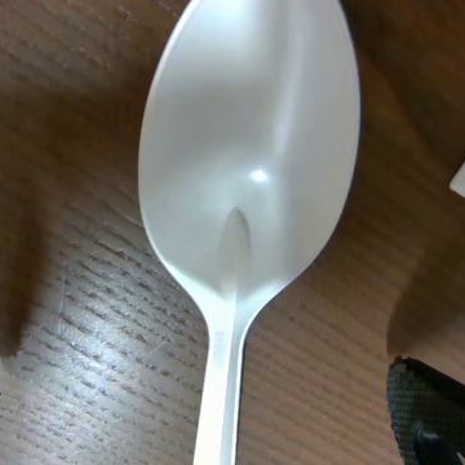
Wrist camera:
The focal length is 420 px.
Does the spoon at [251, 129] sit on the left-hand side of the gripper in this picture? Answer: nope
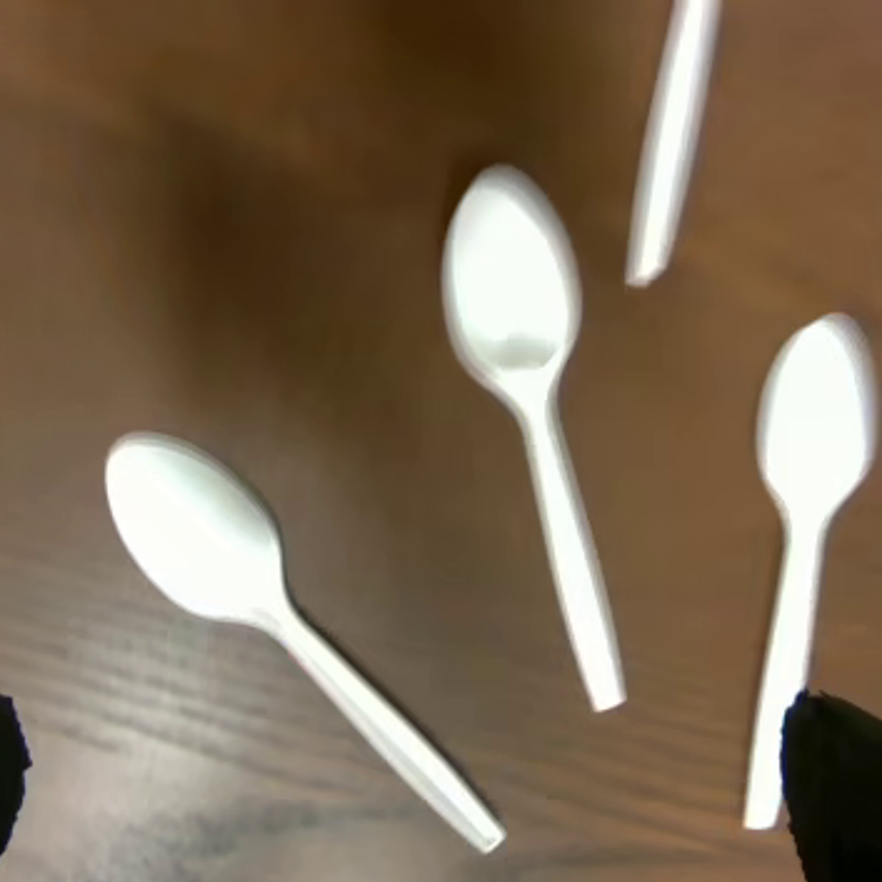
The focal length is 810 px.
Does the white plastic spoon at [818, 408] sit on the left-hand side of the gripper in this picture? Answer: nope
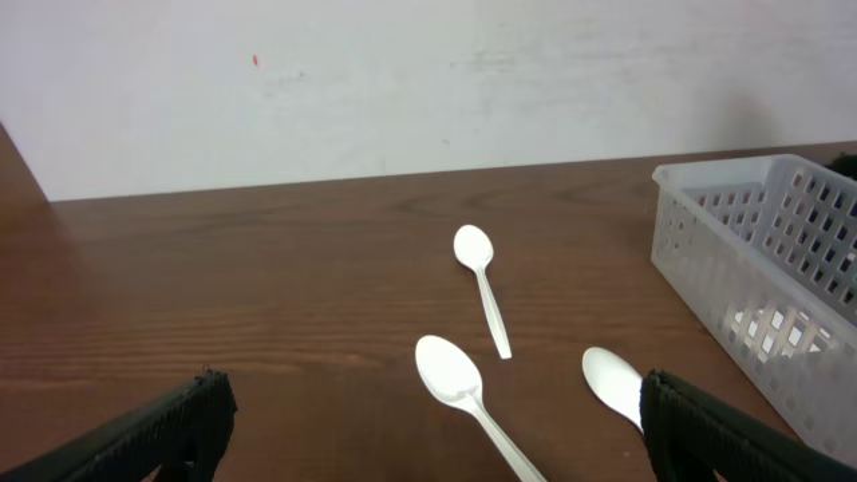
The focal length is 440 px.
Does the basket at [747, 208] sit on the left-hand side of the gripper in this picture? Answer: nope
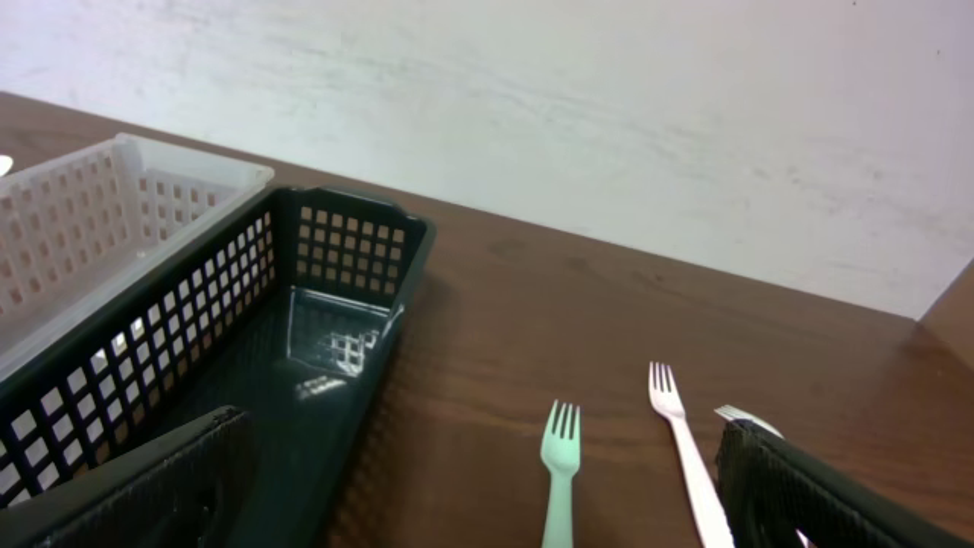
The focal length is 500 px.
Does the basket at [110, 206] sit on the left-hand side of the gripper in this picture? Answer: yep
